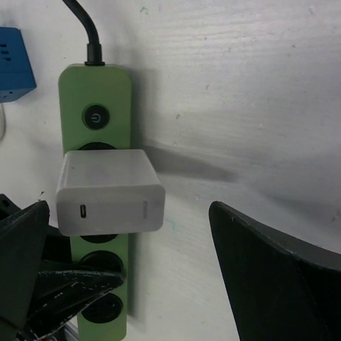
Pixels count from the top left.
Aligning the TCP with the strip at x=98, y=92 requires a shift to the left.
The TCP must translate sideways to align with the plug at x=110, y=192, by 0.009 m left.
